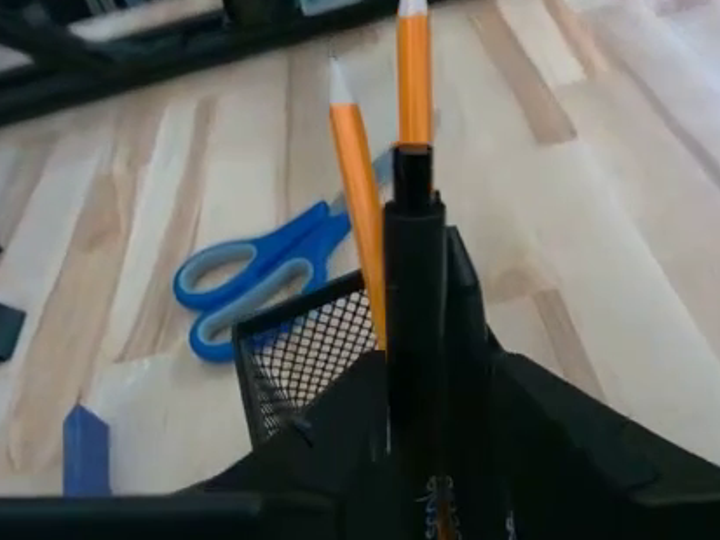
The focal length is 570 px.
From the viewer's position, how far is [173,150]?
39.6 cm

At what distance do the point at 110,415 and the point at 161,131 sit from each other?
0.230 meters

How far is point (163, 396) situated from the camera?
0.257m

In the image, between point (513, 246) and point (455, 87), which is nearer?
point (513, 246)

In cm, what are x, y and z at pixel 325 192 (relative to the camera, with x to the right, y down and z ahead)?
(-1.9, -4.4, 32.4)

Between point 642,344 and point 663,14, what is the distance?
0.258 m

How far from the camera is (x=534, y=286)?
24.3cm

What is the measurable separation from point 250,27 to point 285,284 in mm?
268

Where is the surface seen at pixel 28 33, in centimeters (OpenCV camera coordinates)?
(-24.6, -17.6, 44.0)

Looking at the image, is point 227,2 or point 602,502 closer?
point 602,502

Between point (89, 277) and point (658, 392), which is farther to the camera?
point (89, 277)

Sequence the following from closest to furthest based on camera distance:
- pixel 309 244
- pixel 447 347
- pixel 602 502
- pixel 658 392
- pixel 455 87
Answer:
pixel 602 502 < pixel 447 347 < pixel 658 392 < pixel 309 244 < pixel 455 87

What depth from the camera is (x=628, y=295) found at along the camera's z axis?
0.228 m

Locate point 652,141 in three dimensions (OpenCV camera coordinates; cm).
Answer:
(15.1, -6.6, 28.3)

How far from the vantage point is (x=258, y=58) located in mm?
456

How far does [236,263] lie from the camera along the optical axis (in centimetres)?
29.9

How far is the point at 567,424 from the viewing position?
0.243ft

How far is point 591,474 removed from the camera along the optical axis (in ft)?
0.213

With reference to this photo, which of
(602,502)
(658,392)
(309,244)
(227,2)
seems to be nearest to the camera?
(602,502)

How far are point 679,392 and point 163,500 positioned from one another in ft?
0.676

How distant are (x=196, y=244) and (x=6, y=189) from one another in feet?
0.630

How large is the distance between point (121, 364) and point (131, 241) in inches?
3.58

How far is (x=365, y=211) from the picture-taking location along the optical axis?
0.110 metres
